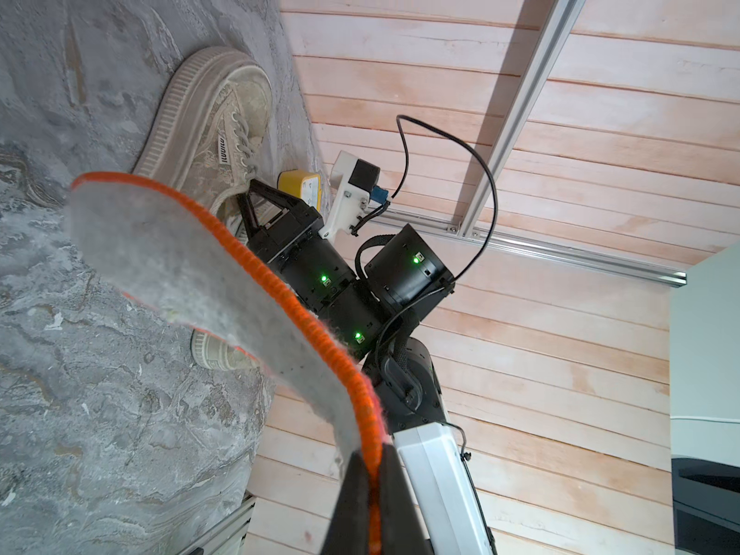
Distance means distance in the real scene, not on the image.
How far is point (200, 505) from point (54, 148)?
1.616 feet

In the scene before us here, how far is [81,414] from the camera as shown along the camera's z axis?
0.266 meters

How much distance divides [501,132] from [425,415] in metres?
0.463

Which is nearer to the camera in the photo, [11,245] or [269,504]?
[11,245]

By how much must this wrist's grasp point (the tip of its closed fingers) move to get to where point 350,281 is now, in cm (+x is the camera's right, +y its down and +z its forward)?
(-1.9, -4.8, 18.8)

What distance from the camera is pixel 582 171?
59.7 centimetres

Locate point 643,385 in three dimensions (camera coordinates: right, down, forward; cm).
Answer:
(65.4, 24.3, 73.1)

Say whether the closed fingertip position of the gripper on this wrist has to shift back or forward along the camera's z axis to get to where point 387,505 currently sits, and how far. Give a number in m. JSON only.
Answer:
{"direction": "back", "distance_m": 0.025}

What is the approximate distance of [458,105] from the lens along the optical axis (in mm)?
545

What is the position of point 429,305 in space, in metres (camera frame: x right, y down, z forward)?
(0.051, 0.023, 0.265)

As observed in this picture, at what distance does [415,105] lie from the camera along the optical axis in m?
0.566

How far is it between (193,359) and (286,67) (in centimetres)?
41.7

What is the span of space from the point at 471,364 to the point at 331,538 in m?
0.774

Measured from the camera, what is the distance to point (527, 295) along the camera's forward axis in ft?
2.659

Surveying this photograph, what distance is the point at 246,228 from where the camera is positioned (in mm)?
298

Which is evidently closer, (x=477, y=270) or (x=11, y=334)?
(x=11, y=334)

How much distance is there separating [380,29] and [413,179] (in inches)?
12.38

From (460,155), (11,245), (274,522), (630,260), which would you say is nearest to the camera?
(11,245)

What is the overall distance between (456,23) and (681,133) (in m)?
0.392

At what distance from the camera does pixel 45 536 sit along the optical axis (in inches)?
10.02

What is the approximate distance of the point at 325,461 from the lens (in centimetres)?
72.5

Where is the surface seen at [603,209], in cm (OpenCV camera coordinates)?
(50.3, -13.6, 66.8)

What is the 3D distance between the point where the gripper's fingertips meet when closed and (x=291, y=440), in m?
0.743

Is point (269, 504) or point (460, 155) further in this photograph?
point (269, 504)

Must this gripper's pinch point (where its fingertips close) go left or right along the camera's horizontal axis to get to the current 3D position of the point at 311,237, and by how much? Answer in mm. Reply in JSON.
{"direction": "left", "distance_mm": 53}

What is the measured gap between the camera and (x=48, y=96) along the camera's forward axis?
20.7 cm

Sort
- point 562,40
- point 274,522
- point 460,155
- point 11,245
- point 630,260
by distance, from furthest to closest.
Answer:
point 630,260
point 274,522
point 460,155
point 562,40
point 11,245
